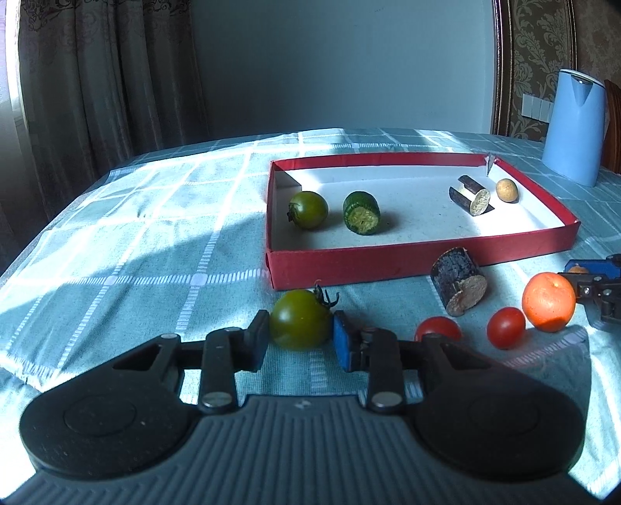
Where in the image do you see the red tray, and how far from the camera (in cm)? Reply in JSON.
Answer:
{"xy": [388, 260], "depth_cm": 19.1}

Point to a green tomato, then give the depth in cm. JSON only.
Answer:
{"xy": [308, 209], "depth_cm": 25.2}

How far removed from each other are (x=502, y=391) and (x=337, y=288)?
154mm

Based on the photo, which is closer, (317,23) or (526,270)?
(526,270)

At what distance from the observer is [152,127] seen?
2.773 feet

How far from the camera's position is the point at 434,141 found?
1.734 feet

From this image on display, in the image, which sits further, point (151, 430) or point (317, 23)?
point (317, 23)

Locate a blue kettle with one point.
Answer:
(575, 126)

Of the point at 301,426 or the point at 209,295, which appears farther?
the point at 209,295

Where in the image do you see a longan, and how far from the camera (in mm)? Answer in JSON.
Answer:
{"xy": [507, 190], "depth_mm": 285}

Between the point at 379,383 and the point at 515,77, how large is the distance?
1201 millimetres

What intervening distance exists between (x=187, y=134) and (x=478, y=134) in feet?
3.648

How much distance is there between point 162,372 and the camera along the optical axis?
6.9 centimetres

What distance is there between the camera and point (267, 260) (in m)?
0.191

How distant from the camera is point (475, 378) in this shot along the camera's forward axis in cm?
6.1

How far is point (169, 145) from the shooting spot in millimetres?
1047

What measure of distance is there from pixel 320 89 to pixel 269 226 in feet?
3.402

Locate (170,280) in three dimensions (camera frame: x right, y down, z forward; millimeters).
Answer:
(-109, 28, 220)

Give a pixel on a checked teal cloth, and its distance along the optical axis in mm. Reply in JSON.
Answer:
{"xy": [155, 232], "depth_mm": 283}

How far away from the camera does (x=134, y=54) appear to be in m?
0.680

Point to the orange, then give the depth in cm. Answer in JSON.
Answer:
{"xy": [549, 296], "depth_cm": 13.9}

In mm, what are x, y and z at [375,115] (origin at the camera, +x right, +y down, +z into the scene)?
(294, -529, 1061)

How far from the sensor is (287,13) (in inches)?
34.52
